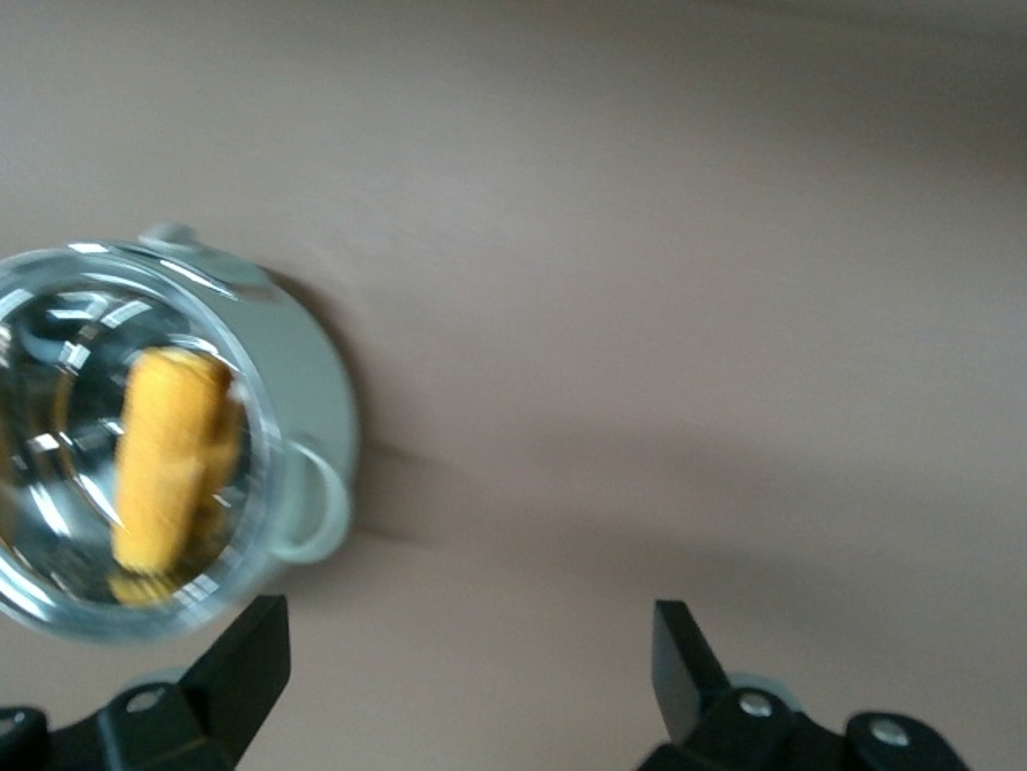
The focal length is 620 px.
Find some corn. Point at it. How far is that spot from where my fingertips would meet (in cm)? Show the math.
Where the fingertips would meet: pixel (476, 614), depth ≈ 16.4 cm
Corn: pixel (177, 389), depth ≈ 39.4 cm
Forward = object depth − fingertip depth = 39.4 − 16.4 = 23.0 cm
Right of the fingertips ≈ -20.7 cm
Down from the fingertips ≈ -5.9 cm
Straight-line distance = √(forward² + right² + down²) = √(23.0² + (-20.7)² + (-5.9)²) = 31.5 cm
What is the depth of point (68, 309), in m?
0.39
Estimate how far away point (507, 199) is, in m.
0.45
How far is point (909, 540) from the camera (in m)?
0.44
